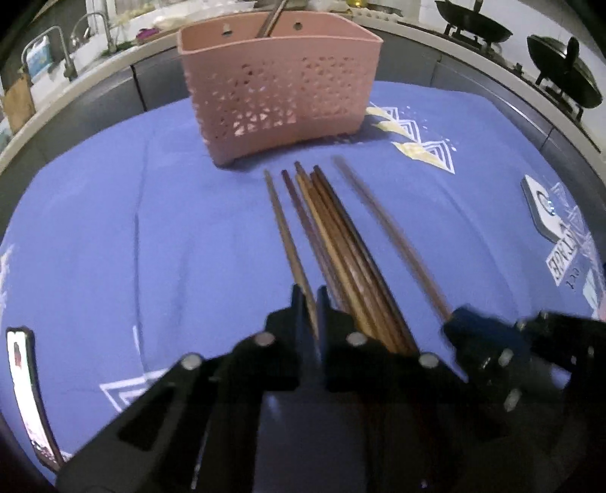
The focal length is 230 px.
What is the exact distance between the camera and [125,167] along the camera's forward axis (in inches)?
7.27

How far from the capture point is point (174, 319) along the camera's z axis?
11.7 centimetres

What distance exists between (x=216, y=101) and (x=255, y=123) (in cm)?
3.8

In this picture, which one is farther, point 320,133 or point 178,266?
point 320,133

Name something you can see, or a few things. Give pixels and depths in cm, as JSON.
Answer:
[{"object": "pink basket", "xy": [280, 95], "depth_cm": 15.1}, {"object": "blue cloth", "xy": [114, 228], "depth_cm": 14.5}, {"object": "chopsticks", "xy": [341, 247], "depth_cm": 14.4}]

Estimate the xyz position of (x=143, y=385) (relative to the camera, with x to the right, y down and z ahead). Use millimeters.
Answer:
(-97, 86, 93)

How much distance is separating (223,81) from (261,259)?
0.122m

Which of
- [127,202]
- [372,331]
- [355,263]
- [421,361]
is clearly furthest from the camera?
[127,202]

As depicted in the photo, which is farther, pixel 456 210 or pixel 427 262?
pixel 456 210

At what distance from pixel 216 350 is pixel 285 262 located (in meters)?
0.067

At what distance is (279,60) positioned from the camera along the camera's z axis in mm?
125

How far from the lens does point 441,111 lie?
0.945 feet

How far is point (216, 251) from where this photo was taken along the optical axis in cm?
14.2

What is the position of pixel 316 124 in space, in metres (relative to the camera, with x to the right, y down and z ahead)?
(0.009, -0.102, 0.189)

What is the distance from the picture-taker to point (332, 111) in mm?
182

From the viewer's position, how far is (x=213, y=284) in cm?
13.1

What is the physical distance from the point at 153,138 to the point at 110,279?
17.5 cm

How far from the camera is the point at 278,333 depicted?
0.292 feet
